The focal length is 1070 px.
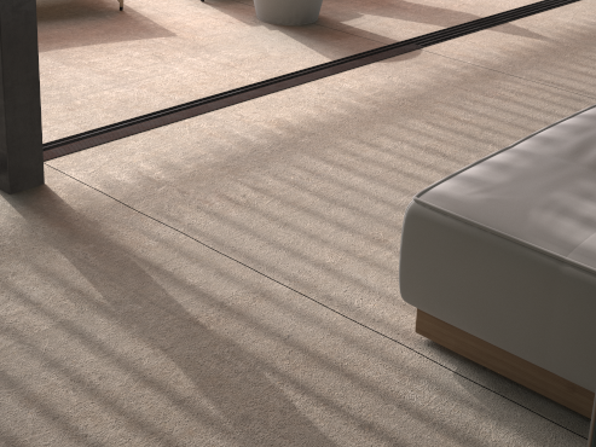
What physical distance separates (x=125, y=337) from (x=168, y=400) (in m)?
0.27

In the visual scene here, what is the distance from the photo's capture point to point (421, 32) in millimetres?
5132

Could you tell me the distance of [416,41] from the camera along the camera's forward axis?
16.1 ft

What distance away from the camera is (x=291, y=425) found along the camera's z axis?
228 cm

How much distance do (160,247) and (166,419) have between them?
776 mm

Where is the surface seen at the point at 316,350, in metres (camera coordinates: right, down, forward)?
(0.04, 0.29, 2.53)

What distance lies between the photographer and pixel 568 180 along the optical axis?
98.1 inches

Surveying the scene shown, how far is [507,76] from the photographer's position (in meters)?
4.47

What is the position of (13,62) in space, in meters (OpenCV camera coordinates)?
(-0.83, -0.47, 3.09)

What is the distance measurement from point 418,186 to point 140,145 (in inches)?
37.7

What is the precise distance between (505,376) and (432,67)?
236cm

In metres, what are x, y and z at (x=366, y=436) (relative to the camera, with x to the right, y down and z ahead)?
(0.14, 0.43, 2.26)

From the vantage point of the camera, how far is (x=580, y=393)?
231 cm

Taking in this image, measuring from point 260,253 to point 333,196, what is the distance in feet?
1.46

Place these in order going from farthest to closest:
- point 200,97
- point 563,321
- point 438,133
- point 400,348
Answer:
point 200,97
point 438,133
point 400,348
point 563,321

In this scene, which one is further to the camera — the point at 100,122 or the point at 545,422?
the point at 100,122

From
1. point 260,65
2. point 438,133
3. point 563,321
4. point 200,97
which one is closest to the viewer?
point 563,321

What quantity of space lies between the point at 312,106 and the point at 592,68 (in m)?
1.39

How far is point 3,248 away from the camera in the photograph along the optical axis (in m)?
2.93

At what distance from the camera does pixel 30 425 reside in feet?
7.38

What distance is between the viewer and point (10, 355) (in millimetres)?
2473

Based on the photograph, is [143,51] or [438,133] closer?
[438,133]

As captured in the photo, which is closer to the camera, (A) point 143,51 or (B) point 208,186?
(B) point 208,186
